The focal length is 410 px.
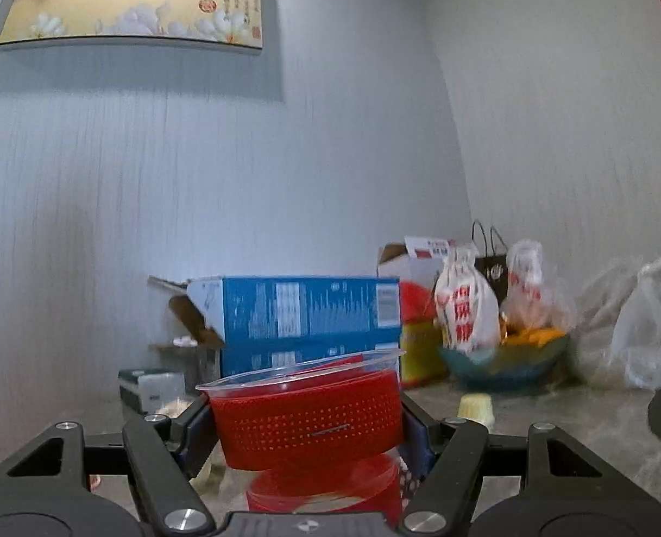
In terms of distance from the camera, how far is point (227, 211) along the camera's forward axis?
0.844 metres

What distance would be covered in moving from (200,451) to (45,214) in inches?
30.49

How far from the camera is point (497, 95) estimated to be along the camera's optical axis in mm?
1096

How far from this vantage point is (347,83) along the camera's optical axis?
1.062 meters

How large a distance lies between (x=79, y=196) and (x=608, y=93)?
125.3cm

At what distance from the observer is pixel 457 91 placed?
123.6cm

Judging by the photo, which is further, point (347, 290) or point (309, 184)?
point (309, 184)

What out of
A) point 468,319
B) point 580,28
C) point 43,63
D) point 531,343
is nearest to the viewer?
point 531,343

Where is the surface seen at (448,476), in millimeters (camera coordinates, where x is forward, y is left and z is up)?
(72, -25, -41)

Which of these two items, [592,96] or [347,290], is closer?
[347,290]

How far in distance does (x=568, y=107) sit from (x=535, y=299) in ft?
2.146

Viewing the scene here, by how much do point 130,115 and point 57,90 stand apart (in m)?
0.195

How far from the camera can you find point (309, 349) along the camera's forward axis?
0.602 metres

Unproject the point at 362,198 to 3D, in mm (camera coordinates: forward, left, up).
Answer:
(1022, -81, 177)

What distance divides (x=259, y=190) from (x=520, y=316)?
59.9cm

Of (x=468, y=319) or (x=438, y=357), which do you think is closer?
(x=468, y=319)

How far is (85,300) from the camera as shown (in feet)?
2.214

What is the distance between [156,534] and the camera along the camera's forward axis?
0.052m

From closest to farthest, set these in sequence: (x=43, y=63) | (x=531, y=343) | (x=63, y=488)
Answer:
(x=63, y=488) → (x=531, y=343) → (x=43, y=63)

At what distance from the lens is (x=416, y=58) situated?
1232mm

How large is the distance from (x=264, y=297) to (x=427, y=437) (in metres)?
0.488

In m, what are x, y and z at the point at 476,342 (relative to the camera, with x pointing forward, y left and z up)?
(0.585, -0.224, -0.109)

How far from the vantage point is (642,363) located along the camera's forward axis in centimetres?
42.9
